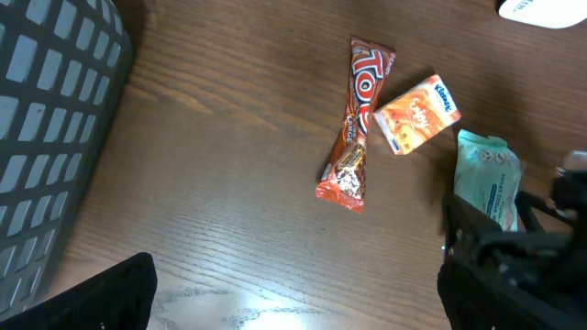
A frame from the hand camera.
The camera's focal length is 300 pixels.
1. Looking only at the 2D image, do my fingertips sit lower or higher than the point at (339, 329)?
higher
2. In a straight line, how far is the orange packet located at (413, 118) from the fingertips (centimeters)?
24.8 cm
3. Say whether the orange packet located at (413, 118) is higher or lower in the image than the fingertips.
higher
